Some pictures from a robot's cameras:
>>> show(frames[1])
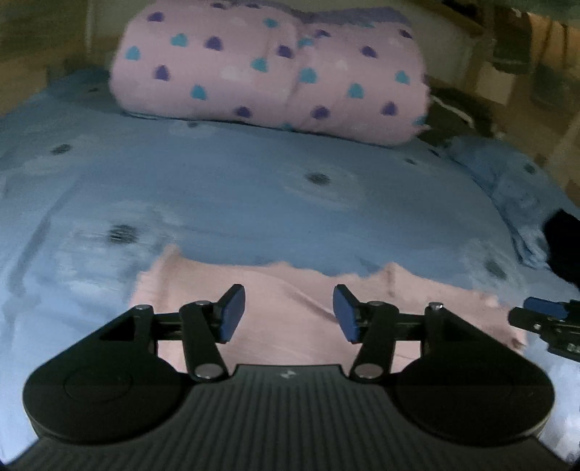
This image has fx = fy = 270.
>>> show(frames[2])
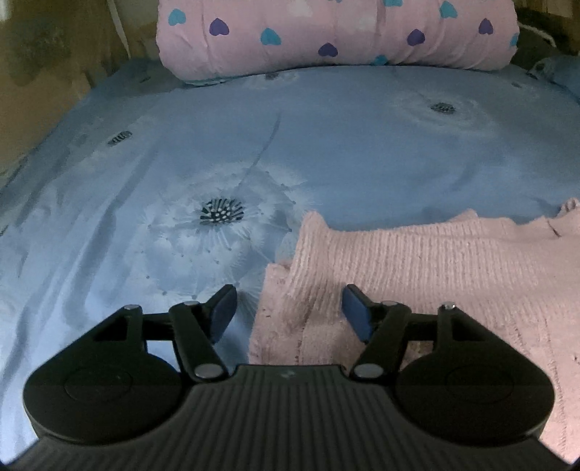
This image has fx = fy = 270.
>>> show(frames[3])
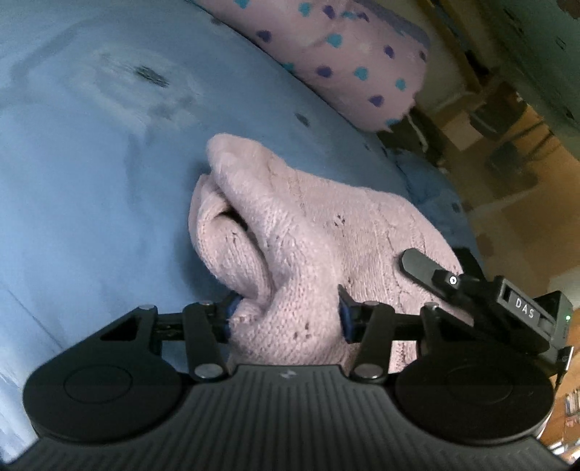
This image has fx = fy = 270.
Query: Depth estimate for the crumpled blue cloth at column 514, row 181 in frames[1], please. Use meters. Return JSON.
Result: {"estimate_m": 0.608}
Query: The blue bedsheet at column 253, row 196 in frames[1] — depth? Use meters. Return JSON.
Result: {"estimate_m": 0.438}
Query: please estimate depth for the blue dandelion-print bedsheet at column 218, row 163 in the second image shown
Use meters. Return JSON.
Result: {"estimate_m": 0.307}
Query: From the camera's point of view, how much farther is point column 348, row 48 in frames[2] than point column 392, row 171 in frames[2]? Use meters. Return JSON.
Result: {"estimate_m": 0.217}
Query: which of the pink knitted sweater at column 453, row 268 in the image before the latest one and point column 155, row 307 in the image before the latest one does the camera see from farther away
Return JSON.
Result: {"estimate": "point column 155, row 307 in the image before the latest one"}
